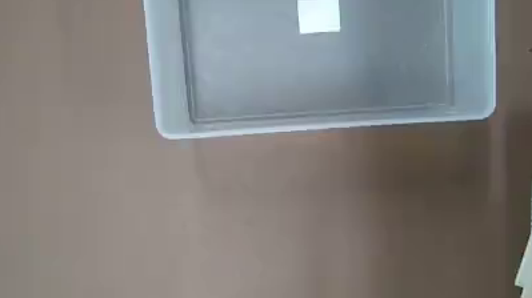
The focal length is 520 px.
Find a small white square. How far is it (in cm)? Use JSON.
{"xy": [318, 12], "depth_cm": 57.1}
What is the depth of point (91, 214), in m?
0.603
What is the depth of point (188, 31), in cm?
57.4
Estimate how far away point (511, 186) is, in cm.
59.9
